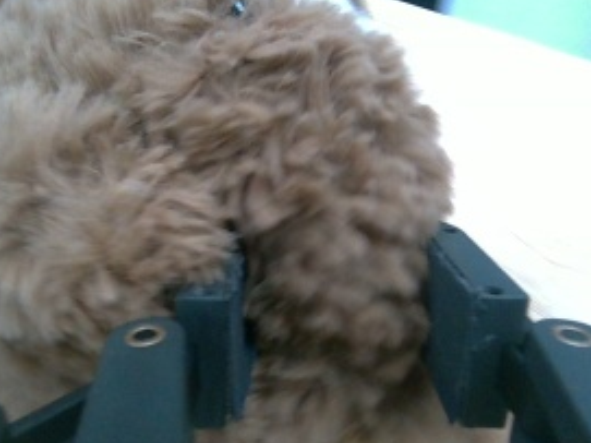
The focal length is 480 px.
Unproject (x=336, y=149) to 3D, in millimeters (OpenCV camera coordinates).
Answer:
(8, -14, 92)

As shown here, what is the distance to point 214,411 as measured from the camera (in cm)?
8.0

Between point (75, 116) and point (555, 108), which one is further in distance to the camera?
point (555, 108)

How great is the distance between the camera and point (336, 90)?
96 millimetres

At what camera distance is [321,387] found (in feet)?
0.31

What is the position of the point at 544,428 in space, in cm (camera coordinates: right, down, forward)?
(3.5, 3.0, 6.7)

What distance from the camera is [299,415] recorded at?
94 mm

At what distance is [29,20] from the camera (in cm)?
11.8

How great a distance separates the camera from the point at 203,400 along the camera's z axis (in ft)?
0.26

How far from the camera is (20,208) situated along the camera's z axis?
0.314 feet

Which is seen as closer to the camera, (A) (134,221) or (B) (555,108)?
(A) (134,221)

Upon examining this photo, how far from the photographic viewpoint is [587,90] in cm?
36.1

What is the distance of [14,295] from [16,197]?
20 mm

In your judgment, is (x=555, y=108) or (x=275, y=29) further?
(x=555, y=108)

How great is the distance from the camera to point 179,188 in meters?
0.09

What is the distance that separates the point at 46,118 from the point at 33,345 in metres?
0.05

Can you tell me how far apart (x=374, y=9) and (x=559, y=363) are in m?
0.49

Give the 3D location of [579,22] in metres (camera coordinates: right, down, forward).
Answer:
(0.925, -0.648, 1.560)

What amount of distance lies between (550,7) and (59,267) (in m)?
1.85

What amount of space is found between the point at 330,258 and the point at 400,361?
1.06 inches

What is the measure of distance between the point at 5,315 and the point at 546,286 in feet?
0.73
